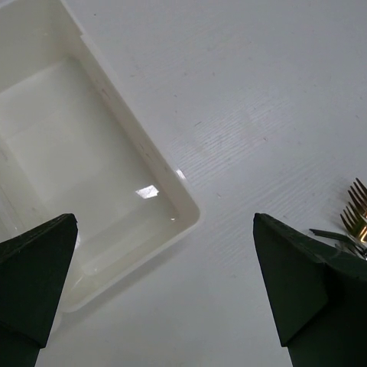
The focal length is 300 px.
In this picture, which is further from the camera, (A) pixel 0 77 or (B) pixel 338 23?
(B) pixel 338 23

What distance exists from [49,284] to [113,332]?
227 millimetres

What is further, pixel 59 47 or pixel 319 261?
pixel 59 47

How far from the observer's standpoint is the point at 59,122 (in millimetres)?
341

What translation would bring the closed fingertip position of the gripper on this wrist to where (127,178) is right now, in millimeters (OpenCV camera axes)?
(-53, -24, 187)

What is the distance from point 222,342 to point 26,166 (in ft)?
0.948

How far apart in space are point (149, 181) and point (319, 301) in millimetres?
267

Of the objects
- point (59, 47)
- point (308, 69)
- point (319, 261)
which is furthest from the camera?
point (308, 69)

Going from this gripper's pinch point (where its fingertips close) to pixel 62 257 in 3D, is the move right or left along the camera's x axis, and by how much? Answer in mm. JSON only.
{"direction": "left", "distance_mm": 44}

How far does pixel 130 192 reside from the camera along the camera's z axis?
0.333 metres

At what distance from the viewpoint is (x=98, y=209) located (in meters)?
0.328

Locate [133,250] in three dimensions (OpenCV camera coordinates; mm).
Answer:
(-54, 73, 324)

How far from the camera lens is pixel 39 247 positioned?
109 mm

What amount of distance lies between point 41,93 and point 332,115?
34.9 cm

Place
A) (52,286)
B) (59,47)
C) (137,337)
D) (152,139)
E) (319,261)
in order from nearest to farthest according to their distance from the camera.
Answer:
(319,261), (52,286), (152,139), (137,337), (59,47)

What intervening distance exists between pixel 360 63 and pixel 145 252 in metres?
0.351

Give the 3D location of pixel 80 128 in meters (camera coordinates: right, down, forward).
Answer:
(-0.120, -0.064, 0.342)

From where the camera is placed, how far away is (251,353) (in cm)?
31.6

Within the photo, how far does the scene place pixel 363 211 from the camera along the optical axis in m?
0.345

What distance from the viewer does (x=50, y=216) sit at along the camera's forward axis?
321mm

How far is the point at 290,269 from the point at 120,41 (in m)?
0.352

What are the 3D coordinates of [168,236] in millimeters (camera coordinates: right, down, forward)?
(-16, 58, 323)

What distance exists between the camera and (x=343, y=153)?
36.0 centimetres

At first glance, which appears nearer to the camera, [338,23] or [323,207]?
[323,207]

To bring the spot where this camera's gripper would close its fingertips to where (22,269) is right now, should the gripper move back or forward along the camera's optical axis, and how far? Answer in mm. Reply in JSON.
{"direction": "back", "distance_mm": 51}

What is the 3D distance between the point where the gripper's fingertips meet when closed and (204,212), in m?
0.101

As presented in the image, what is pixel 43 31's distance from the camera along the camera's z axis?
30.7 centimetres
